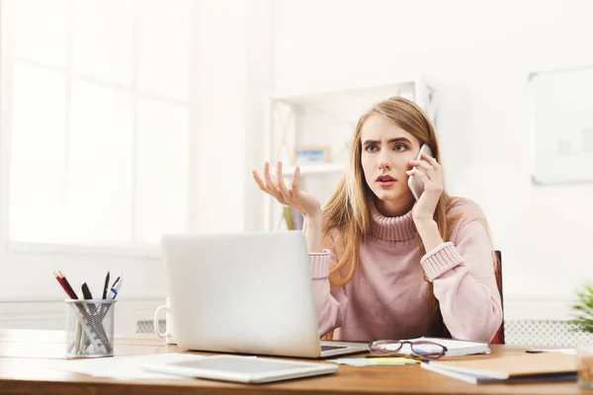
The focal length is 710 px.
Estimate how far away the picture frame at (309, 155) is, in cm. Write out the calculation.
Edges: (293, 156), (330, 154)
Actual span parallel to the image plane ≈ 17.0 cm
Span in the image = √((330 − 293)² + (156 − 154)²) = 37 px
Depth = focal length × actual span / span in the image = 710 × 17.0 / 37 = 326.2 cm
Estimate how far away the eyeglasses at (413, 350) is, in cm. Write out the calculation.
Edges: (369, 345), (447, 351)
Actual span parallel to the image plane ≈ 12.3 cm
Span in the image = √((447 − 369)² + (351 − 345)²) = 78 px
Depth = focal length × actual span / span in the image = 710 × 12.3 / 78 = 112.0 cm
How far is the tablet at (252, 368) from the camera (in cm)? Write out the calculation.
Edges: (148, 364), (325, 374)
Actual span parallel to the image plane ≈ 22.4 cm
Span in the image = √((325 − 148)² + (374 − 364)²) = 177 px
Depth = focal length × actual span / span in the image = 710 × 22.4 / 177 = 89.9 cm
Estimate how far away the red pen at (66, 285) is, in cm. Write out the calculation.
Edges: (56, 271), (75, 299)
Actual span parallel to the image plane ≈ 5.9 cm
Span in the image = √((75 − 56)² + (299 − 271)²) = 34 px
Depth = focal length × actual span / span in the image = 710 × 5.9 / 34 = 123.2 cm
